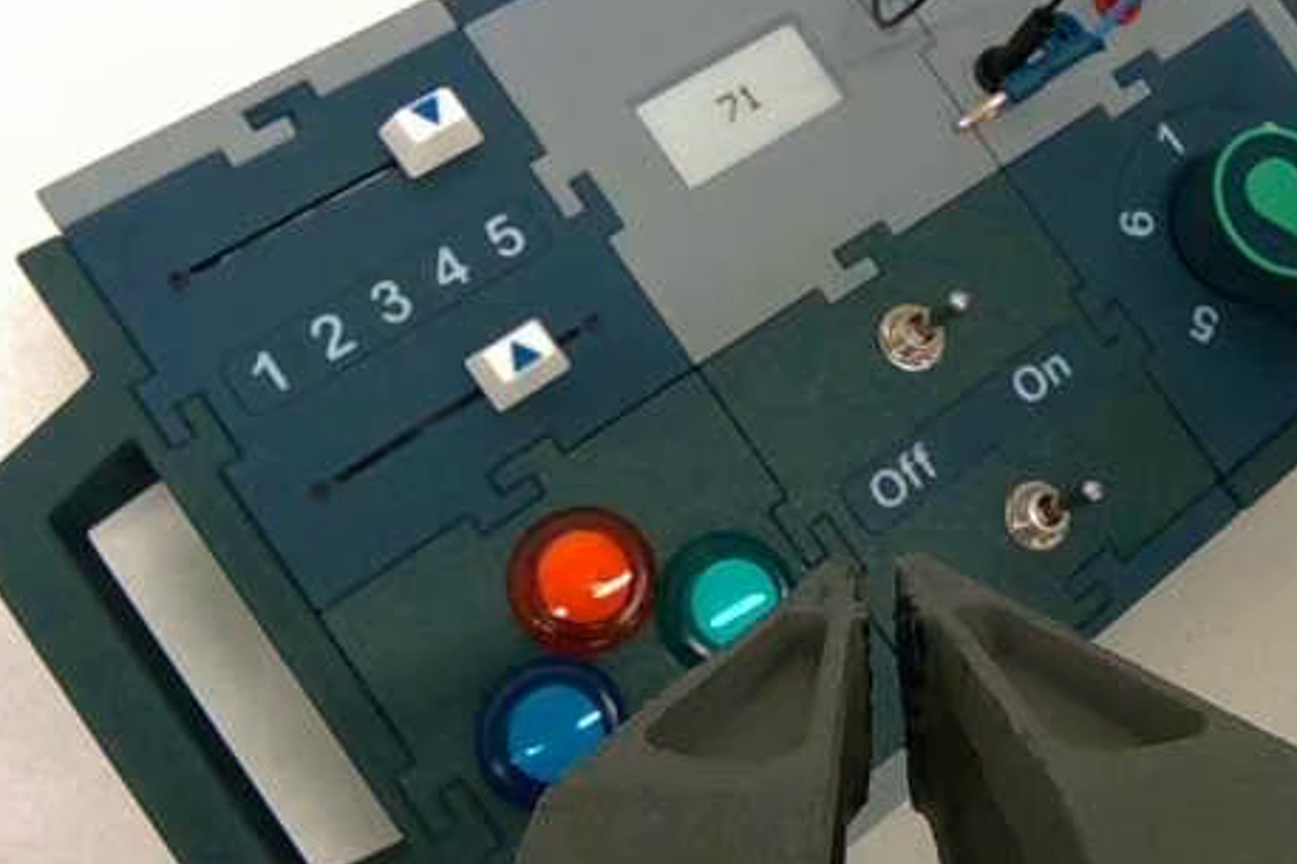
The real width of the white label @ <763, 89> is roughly 0.025 metres.
